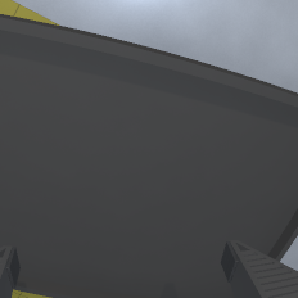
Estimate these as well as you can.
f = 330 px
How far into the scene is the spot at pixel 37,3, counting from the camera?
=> 15.3 centimeters
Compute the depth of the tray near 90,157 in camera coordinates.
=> 19.6 centimeters
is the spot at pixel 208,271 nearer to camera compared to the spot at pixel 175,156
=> No
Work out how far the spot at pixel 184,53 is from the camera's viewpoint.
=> 17.7 centimeters
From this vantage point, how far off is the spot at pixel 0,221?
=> 21.2 centimeters
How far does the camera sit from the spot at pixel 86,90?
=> 17.6 centimeters
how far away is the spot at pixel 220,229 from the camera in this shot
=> 23.8 centimeters
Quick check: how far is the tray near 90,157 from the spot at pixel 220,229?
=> 11.2 centimeters
